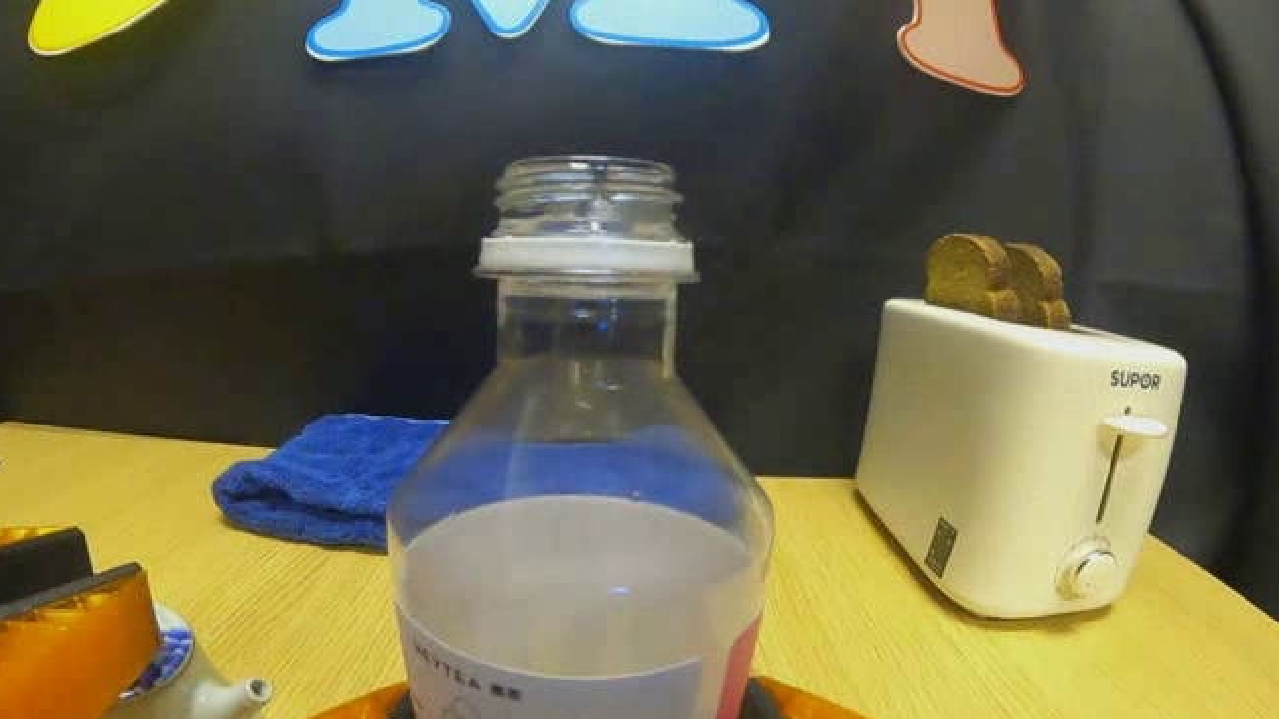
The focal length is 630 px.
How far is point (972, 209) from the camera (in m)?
0.399
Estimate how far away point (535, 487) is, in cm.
8.7
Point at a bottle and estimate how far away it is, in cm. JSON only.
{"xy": [580, 505], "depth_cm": 8.5}
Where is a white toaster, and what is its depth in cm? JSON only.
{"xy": [1025, 412], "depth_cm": 21.6}
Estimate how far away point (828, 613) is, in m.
0.270
